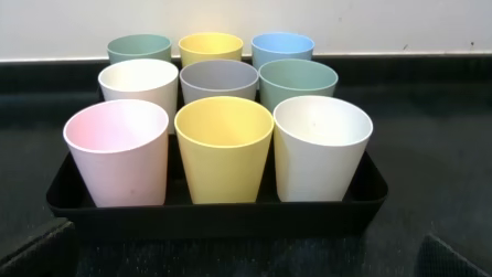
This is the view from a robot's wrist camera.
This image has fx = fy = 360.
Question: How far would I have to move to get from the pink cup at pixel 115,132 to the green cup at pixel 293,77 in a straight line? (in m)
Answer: About 0.204 m.

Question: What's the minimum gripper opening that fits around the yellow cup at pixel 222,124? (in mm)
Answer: About 67 mm.

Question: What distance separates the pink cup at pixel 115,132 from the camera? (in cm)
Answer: About 30.1 cm.

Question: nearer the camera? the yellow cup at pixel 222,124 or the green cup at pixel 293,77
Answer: The yellow cup.

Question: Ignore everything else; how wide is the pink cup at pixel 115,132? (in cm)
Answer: About 6.9 cm.

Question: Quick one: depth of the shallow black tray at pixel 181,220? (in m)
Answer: About 0.278 m.

